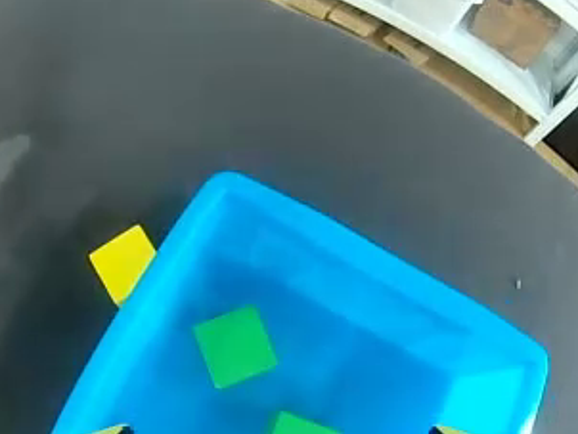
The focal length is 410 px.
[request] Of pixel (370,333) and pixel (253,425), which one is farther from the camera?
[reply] Pixel (370,333).
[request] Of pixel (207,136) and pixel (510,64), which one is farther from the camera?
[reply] Pixel (510,64).
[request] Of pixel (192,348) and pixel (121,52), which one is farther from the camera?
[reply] Pixel (121,52).
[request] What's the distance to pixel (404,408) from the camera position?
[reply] 18.6 centimeters.
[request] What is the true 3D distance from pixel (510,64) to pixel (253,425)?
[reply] 151.7 centimeters.
